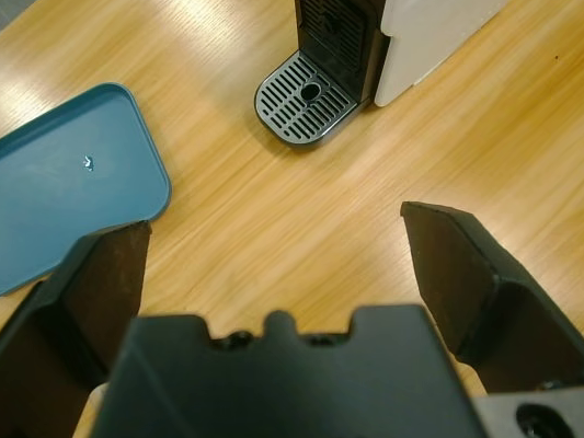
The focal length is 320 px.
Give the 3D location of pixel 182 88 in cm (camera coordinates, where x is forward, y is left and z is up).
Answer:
(36.4, 12.1, 14.3)

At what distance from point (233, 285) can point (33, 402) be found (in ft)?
0.81

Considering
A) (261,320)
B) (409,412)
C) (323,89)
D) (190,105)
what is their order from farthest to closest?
(190,105) > (323,89) > (261,320) > (409,412)

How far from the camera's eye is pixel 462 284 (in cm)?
8.6

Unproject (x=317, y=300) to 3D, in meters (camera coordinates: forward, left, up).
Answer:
(0.298, -0.023, -0.076)

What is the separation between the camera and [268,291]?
30.3cm

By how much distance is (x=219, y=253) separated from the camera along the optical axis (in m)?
0.32

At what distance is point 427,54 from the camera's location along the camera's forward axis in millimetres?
301

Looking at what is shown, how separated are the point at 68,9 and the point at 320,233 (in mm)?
420

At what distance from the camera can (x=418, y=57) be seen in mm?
294

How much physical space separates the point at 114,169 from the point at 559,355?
1.245 ft

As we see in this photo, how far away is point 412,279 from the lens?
0.971ft

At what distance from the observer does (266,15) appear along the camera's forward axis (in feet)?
1.23

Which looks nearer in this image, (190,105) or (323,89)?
(323,89)

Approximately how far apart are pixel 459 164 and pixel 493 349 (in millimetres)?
274

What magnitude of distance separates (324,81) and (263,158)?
92 mm

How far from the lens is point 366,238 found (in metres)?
0.31

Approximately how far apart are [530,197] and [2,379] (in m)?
0.37

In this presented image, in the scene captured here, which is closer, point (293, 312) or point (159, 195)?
point (293, 312)

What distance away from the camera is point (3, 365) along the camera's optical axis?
0.06m

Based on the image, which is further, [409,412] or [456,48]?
[456,48]

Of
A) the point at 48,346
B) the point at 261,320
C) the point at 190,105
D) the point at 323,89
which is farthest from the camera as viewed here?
the point at 190,105

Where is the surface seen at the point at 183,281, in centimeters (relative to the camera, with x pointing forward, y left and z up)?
(31.1, 10.7, -6.2)
